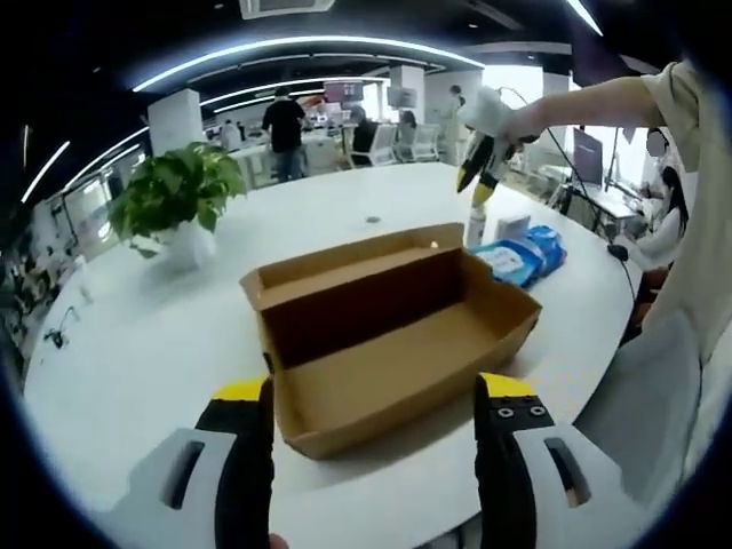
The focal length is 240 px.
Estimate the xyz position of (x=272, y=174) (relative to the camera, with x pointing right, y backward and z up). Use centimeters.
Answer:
(-125.1, -260.8, 120.4)

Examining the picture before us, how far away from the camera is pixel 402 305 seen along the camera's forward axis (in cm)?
33.5

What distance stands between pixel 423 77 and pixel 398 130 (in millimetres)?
3639

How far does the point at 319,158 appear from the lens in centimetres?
282.6

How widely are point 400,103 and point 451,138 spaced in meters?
0.966

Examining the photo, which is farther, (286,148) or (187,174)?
(286,148)

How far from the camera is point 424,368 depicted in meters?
0.277

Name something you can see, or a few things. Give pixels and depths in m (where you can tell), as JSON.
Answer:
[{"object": "small white box", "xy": [511, 225], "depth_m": 0.482}, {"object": "brown shoe box", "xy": [389, 332], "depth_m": 0.326}, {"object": "potted plant", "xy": [177, 195]}]

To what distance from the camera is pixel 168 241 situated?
0.390m

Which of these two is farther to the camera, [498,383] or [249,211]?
[249,211]

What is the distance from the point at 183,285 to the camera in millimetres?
418

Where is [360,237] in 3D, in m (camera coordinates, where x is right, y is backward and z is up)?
(-0.031, -0.546, 0.080)

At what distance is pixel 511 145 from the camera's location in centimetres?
29.1

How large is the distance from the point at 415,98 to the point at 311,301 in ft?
13.462

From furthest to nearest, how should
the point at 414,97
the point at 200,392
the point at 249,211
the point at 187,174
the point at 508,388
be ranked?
the point at 414,97 → the point at 249,211 → the point at 187,174 → the point at 200,392 → the point at 508,388

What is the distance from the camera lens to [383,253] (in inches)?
18.13

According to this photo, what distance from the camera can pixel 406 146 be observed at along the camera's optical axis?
120.49 inches

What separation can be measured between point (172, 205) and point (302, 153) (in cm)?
265.8
